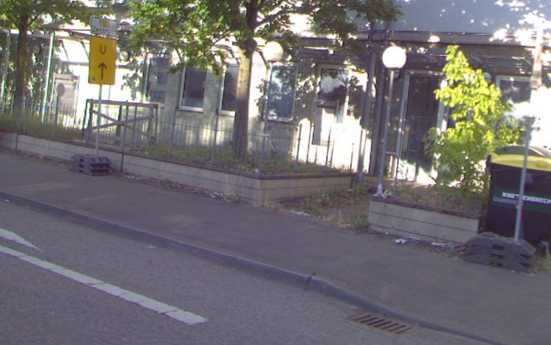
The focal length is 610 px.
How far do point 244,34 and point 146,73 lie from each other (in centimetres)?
1003

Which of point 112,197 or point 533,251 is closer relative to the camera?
point 533,251

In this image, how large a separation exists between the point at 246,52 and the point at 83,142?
18.5 feet

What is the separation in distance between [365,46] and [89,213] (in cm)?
934

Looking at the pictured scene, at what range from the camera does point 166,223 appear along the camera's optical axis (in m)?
8.59

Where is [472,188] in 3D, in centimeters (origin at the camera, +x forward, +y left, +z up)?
(1079, -352, -28)

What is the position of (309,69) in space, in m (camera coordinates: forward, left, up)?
(16.65, -0.95, 2.74)

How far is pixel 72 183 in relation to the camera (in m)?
11.2

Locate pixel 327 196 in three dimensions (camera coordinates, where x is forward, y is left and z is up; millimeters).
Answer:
(12280, -1054, -459)

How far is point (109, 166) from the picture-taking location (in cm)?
1248

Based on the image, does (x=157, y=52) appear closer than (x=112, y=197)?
No

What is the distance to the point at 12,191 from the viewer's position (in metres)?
9.82

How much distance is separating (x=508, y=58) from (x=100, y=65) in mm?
8599

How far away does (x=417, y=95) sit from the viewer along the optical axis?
17.2 m

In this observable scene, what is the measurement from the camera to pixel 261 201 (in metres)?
10.6

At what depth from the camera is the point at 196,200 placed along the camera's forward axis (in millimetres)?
10668

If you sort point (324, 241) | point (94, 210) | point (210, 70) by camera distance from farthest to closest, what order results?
point (210, 70)
point (94, 210)
point (324, 241)

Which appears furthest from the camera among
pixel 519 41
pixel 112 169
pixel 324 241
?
pixel 519 41

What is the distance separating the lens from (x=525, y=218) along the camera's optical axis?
801 centimetres

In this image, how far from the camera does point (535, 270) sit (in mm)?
7773

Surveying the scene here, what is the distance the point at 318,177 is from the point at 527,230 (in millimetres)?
4742

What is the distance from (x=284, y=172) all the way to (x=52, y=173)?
4.46 meters

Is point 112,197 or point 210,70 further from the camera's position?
point 210,70
